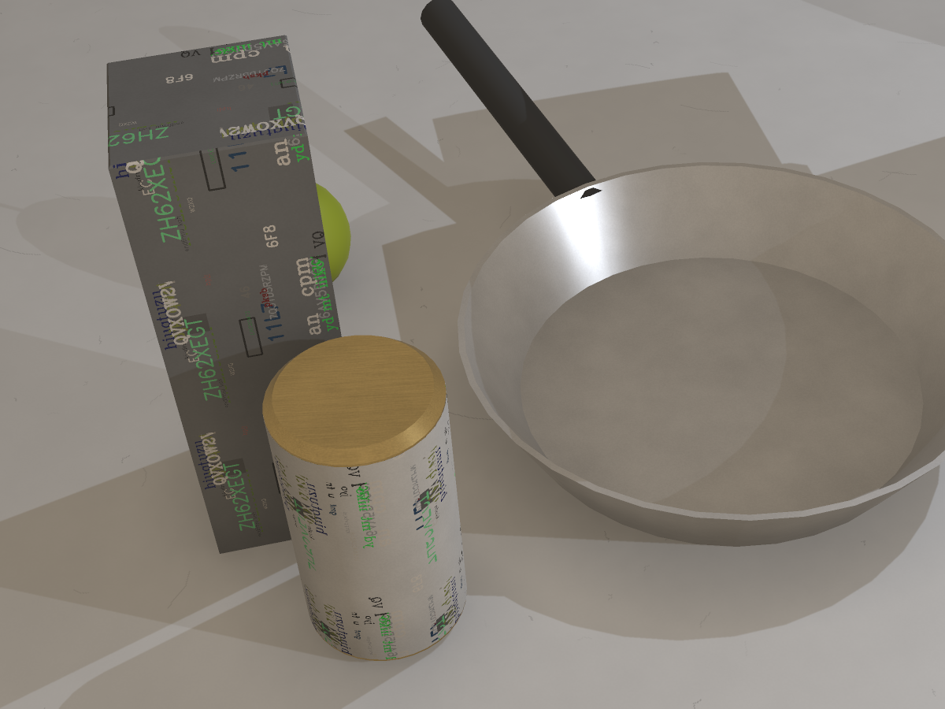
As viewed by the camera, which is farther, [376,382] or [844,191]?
[844,191]

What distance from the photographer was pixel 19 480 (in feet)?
2.116

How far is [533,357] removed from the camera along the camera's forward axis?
679 millimetres

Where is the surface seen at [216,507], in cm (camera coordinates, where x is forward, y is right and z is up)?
(58.5, -10.7, -6.4)

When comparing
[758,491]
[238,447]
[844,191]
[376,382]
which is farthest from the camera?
[844,191]

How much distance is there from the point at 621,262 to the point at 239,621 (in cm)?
27.4

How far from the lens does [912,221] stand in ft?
2.205

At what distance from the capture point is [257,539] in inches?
23.74

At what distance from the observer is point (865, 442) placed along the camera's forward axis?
624 millimetres

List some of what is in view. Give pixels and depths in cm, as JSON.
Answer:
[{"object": "box", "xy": [224, 253], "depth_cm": 50.0}, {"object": "can", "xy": [369, 493], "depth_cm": 48.8}]

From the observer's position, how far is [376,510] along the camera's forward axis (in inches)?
19.47

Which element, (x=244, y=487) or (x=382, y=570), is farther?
(x=244, y=487)

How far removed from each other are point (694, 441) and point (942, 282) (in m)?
0.142

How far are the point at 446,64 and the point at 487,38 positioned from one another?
3.9cm

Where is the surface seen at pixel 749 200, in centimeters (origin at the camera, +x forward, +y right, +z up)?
(71.6, 14.2, 7.9)

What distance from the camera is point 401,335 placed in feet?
2.304

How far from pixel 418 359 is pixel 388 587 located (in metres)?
0.087

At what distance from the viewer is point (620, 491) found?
0.612 metres
